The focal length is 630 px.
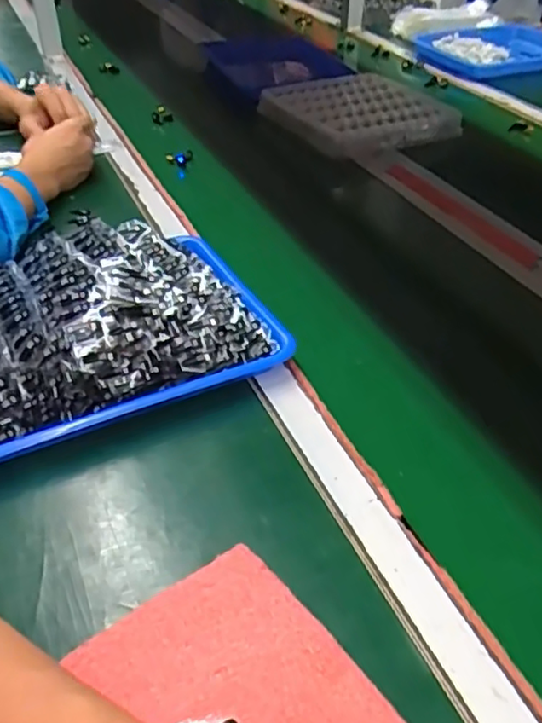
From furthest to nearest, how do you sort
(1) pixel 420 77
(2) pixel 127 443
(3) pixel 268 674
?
(1) pixel 420 77
(2) pixel 127 443
(3) pixel 268 674

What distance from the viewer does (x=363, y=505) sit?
1.558 feet

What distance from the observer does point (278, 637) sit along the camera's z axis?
38.3cm

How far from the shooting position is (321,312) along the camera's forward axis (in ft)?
3.779

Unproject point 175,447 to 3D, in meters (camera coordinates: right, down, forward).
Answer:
(-0.080, 0.072, 0.523)

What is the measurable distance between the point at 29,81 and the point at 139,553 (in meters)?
1.043

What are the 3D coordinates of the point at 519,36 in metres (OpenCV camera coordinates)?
(0.542, -0.708, 1.399)

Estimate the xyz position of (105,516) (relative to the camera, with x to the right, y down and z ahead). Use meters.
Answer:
(-0.123, 0.115, 0.463)

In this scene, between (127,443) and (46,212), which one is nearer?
(127,443)

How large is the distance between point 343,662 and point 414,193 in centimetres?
66.8

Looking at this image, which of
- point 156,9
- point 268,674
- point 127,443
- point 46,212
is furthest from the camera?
point 156,9

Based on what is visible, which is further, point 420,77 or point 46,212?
point 420,77

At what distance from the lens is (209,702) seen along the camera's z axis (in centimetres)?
35.3

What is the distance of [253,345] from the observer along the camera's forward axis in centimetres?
57.9

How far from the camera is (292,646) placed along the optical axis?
0.378 m

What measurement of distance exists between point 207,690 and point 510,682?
7.18 inches

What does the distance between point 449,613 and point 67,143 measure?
73.3 cm

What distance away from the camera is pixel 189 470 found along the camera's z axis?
50.0cm

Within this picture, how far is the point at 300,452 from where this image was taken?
512 mm

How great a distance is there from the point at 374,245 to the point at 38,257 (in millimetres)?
1627

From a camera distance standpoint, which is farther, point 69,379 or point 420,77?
point 420,77

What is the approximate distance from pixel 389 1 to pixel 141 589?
1671 millimetres

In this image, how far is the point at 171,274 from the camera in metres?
0.575
